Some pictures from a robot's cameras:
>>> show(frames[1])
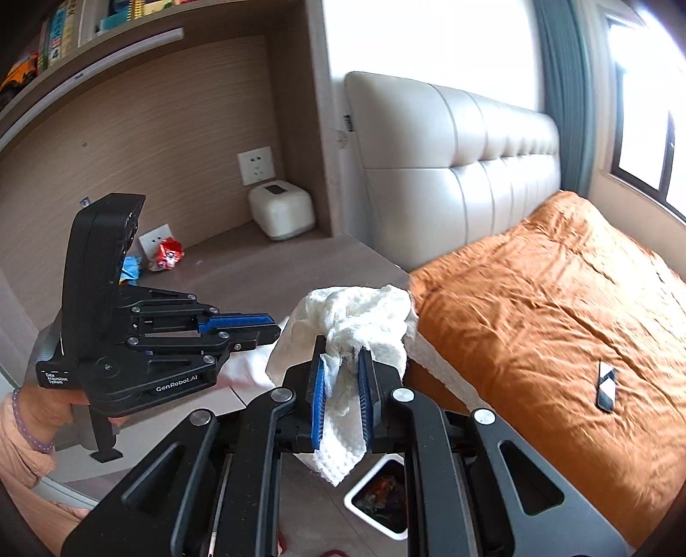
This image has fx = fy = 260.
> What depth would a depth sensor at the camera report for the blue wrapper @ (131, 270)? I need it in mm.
466
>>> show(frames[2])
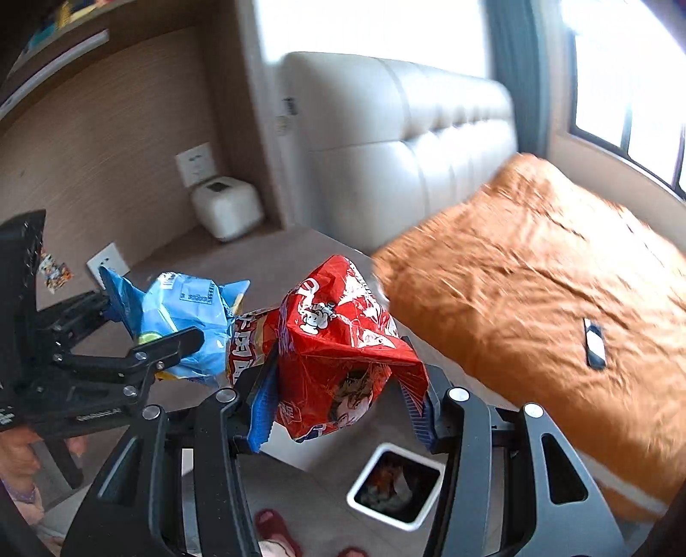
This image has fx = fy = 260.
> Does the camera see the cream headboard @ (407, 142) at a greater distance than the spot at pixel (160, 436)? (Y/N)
Y
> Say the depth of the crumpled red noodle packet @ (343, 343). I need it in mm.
88
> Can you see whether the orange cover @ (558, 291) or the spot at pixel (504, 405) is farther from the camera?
orange cover @ (558, 291)
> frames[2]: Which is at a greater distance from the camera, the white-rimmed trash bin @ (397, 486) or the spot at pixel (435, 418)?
white-rimmed trash bin @ (397, 486)
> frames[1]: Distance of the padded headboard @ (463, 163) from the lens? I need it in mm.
731
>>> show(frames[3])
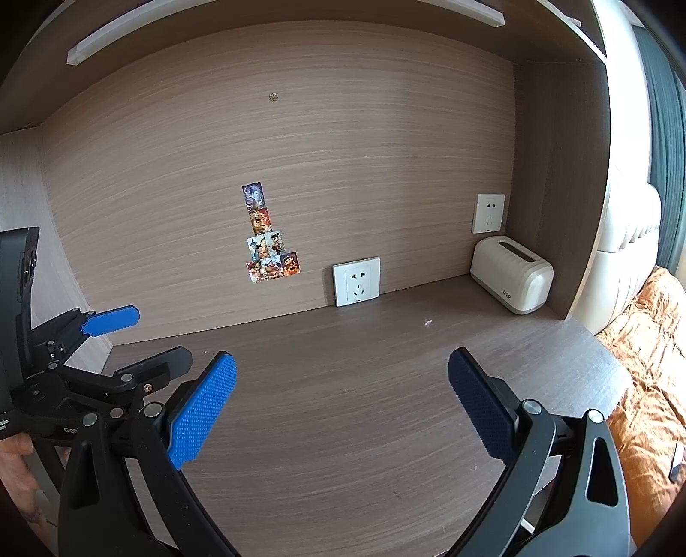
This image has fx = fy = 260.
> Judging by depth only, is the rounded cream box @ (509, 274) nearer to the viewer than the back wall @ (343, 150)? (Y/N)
N
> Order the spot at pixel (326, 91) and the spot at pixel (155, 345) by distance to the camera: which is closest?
spot at pixel (326, 91)
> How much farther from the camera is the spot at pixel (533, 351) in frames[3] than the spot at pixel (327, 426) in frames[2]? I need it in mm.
235
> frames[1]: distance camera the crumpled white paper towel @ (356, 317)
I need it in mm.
128
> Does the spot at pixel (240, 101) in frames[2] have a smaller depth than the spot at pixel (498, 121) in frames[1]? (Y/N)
Y
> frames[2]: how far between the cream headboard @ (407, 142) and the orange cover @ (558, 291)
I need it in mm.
657
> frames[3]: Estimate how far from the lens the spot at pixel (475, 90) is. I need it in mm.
337
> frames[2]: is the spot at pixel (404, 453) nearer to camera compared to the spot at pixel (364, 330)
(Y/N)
N
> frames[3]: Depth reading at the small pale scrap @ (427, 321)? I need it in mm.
433
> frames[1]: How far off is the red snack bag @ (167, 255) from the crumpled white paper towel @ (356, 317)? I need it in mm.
543
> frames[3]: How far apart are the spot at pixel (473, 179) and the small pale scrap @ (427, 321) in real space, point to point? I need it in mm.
284
